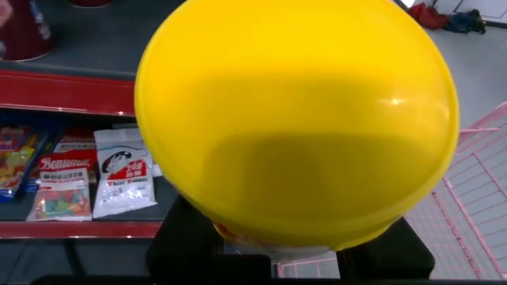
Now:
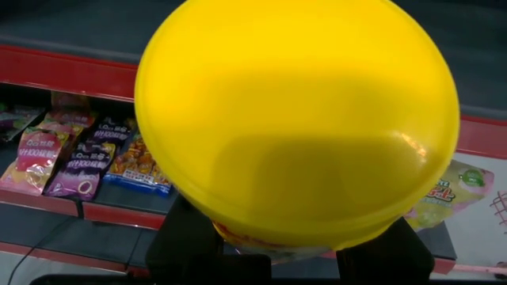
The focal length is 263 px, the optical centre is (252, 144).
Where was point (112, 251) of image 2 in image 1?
out of view
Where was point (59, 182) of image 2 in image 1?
out of view
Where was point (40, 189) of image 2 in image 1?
out of view
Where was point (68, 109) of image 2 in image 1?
out of view
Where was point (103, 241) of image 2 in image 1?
out of view
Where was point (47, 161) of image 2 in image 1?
out of view
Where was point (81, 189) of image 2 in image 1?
out of view
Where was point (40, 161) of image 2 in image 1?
out of view
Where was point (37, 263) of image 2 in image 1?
out of view
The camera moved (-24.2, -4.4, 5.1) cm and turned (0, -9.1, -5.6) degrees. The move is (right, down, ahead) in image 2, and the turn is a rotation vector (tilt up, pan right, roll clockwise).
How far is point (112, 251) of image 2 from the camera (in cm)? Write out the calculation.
Same point in image 1: out of view, so can't triangulate
Depth by eye ≈ 90.0 cm
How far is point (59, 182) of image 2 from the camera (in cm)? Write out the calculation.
Same point in image 1: out of view, so can't triangulate
Depth by eye ≈ 61.7 cm
